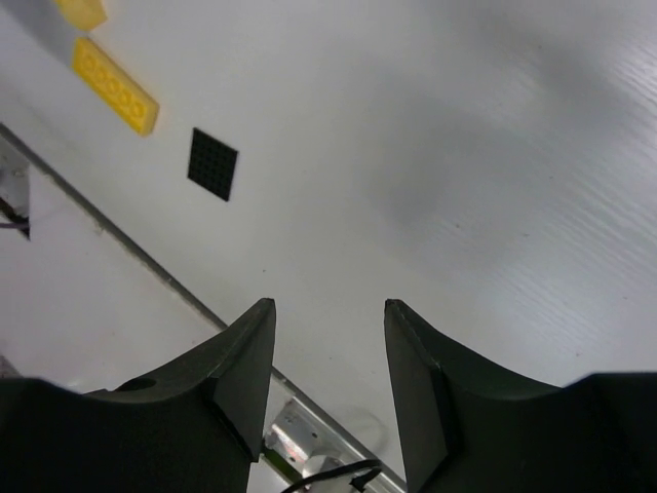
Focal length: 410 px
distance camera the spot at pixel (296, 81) About 28 centimetres.
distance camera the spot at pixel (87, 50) About 35 centimetres.
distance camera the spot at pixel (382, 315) About 32 centimetres.
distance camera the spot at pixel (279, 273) About 35 centimetres.
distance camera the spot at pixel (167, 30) About 31 centimetres.
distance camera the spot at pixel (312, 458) About 38 centimetres.
